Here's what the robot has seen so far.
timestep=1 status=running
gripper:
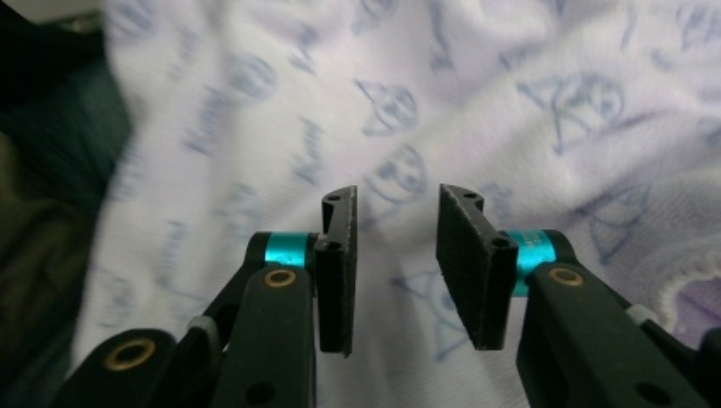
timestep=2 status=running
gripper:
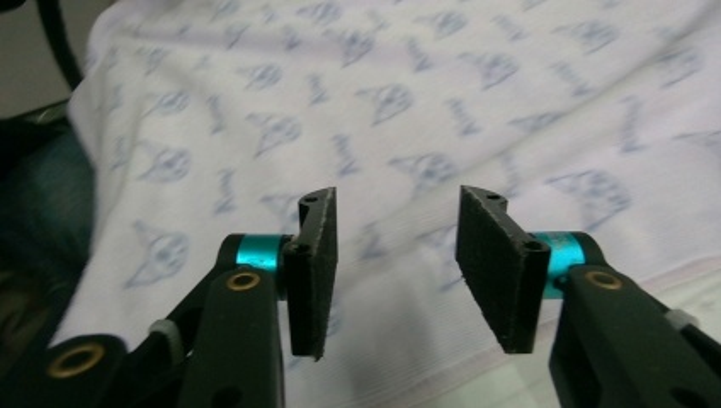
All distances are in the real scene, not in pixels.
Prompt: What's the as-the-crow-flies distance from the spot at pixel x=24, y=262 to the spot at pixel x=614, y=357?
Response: The spot at pixel x=614, y=357 lies at a distance from the spot at pixel x=24, y=262 of about 37.9 cm.

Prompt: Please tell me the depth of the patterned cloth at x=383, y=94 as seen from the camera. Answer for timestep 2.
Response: The range from the camera to the patterned cloth at x=383, y=94 is 19.7 cm.

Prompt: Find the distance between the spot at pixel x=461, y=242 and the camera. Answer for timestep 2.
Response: The estimated depth of the spot at pixel x=461, y=242 from the camera is 10.7 cm.

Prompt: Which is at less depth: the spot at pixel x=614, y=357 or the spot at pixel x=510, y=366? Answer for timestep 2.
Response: Comparing how far the spot at pixel x=614, y=357 and the spot at pixel x=510, y=366 are from the camera, the nearer is the spot at pixel x=614, y=357.

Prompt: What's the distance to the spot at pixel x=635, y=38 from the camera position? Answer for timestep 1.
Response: The spot at pixel x=635, y=38 lies at roughly 16.8 cm from the camera.

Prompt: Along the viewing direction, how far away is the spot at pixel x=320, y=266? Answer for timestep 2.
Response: The distance from the camera to the spot at pixel x=320, y=266 is 7.9 cm.

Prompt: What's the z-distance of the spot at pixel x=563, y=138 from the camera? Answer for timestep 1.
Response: The camera's distance to the spot at pixel x=563, y=138 comes out to 15.7 cm.

